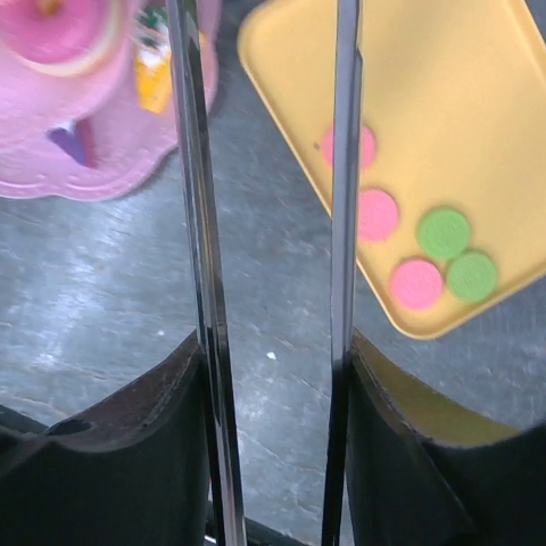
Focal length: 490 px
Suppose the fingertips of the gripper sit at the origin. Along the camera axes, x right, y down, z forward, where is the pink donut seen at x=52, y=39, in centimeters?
(-12.2, -14.4, 11.2)

